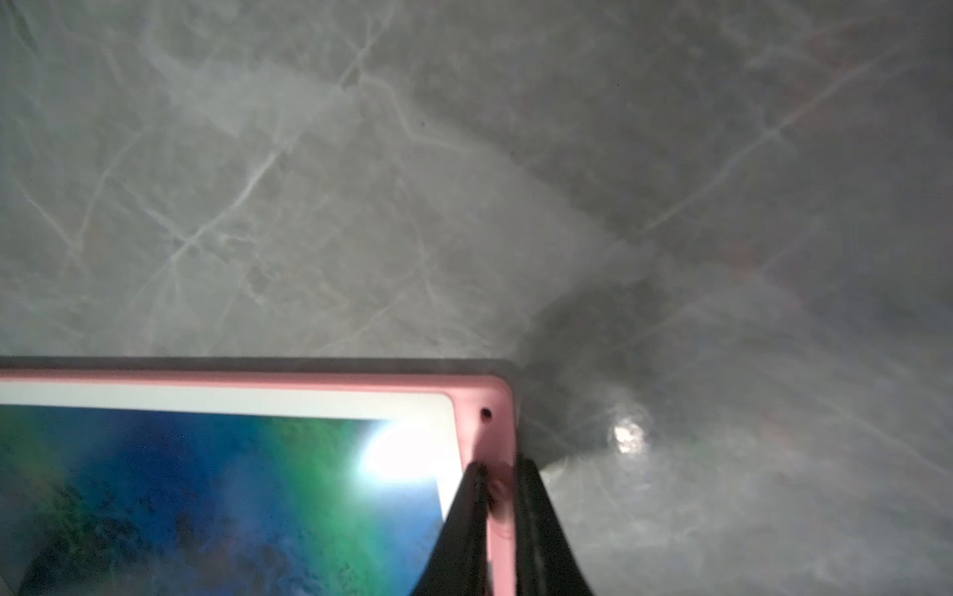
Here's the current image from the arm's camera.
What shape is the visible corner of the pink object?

It is a rounded right-angled corner.

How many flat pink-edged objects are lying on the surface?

One

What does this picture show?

A flat pink-edged object with a white border and a glossy blue and green panel lies on a grey marbled surface, with dark gripper tips at the bottom edge.

